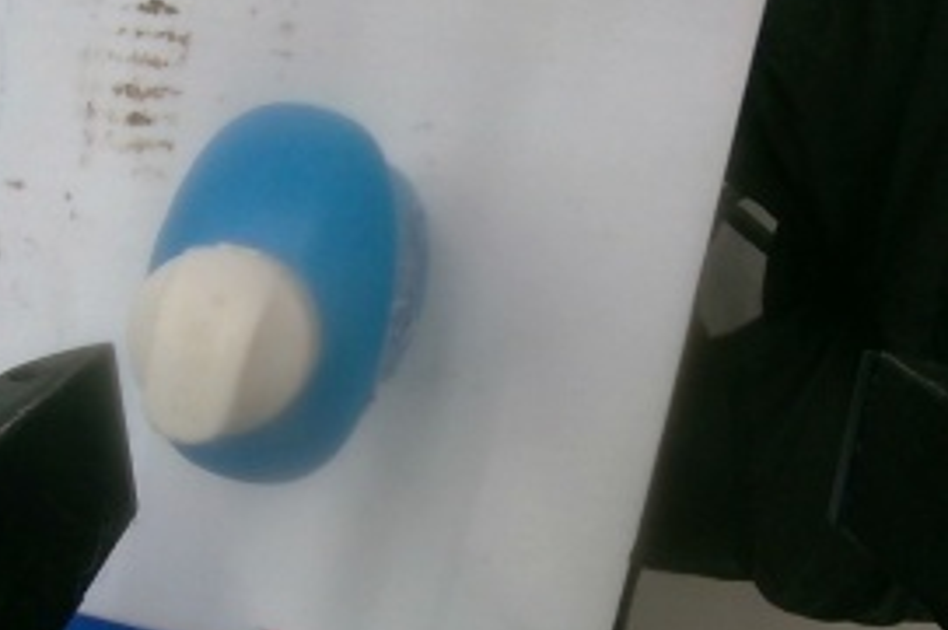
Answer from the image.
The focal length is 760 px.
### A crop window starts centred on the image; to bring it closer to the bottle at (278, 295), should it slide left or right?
left

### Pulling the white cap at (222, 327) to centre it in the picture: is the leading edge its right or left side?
right

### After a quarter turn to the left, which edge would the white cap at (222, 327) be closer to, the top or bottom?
bottom

